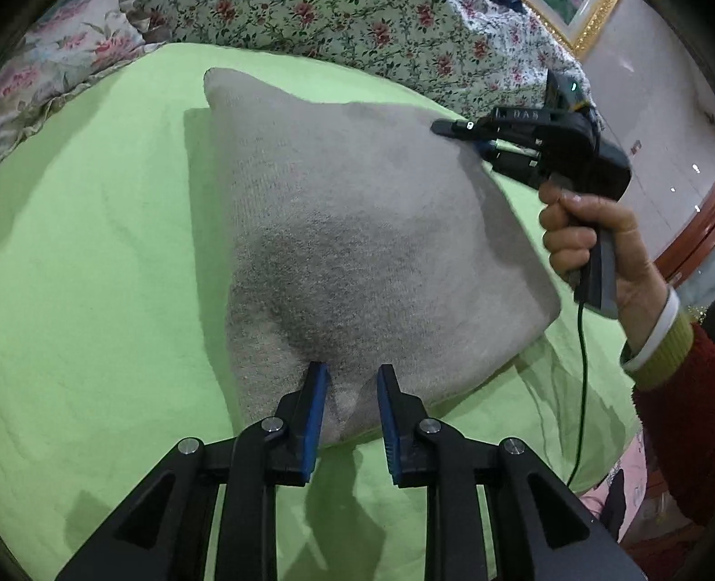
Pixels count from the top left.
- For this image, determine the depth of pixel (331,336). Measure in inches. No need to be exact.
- 4 in.
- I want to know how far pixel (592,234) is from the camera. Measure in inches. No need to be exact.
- Roughly 6 in from the viewpoint.
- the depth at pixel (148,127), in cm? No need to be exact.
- It's 19 cm away.
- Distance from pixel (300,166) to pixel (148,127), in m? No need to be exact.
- Straight line: 0.21 m.
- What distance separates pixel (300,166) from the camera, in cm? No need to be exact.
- 13 cm from the camera.
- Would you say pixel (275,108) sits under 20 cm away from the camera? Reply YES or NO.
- YES
